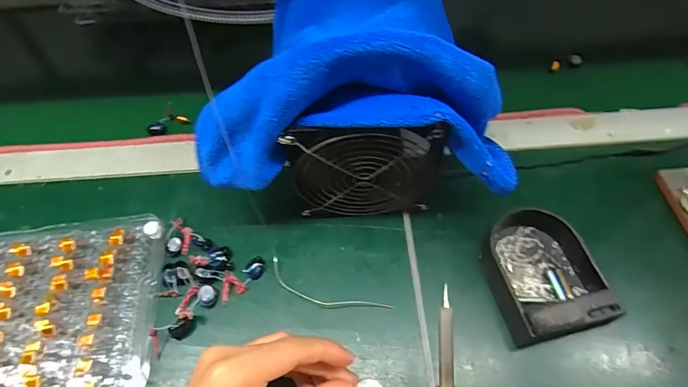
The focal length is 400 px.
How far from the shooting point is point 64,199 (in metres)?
0.407

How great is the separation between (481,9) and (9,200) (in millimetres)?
1057

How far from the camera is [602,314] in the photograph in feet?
0.968

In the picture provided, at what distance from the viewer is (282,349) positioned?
0.238 metres

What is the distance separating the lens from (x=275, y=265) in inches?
13.83

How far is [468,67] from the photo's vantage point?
26.6cm

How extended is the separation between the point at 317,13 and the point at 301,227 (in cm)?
18.3

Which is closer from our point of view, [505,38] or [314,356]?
[314,356]

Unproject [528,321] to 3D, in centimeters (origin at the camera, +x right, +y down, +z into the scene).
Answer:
(13.3, 9.2, 29.1)

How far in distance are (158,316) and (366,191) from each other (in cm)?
19.9

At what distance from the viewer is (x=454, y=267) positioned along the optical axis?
0.347 meters

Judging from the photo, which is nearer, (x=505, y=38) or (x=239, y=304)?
(x=239, y=304)

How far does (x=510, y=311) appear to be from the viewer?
32.2cm

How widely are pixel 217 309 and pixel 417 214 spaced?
0.638 feet

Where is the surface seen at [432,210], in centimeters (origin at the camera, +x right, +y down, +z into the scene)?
(8.3, 1.6, 37.7)

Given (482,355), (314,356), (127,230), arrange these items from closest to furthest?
(314,356), (482,355), (127,230)

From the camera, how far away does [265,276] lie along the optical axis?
1.141ft

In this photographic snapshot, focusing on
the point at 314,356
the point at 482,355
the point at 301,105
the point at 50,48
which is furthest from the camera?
the point at 50,48

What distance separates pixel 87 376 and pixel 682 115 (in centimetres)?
60.4

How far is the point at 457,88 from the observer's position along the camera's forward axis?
0.274 meters

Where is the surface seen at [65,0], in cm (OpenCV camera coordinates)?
(-37.5, -25.9, 54.3)

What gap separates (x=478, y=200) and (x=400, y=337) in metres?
0.144

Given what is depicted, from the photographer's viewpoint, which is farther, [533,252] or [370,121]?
[533,252]
